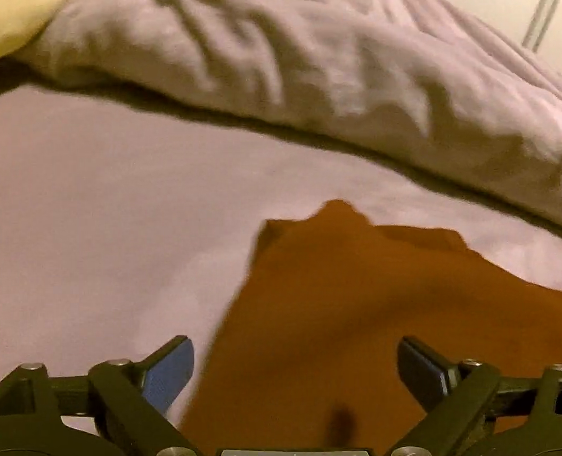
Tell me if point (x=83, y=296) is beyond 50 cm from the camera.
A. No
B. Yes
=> A. No
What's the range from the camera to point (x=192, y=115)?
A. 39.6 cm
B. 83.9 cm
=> A. 39.6 cm
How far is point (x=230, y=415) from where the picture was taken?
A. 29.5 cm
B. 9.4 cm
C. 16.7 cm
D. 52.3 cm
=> C. 16.7 cm
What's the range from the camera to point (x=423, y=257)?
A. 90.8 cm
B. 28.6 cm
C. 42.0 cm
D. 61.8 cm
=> B. 28.6 cm
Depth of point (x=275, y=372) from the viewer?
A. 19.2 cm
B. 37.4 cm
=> A. 19.2 cm
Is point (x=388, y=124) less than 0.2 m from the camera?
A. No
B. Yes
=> A. No
